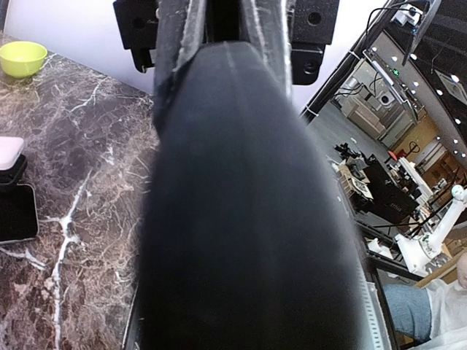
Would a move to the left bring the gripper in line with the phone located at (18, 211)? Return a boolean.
true
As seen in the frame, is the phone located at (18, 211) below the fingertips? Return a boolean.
false
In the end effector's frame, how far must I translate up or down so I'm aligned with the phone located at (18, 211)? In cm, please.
down by 4.1 centimeters
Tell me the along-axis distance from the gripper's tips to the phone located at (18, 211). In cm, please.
12.0 centimeters
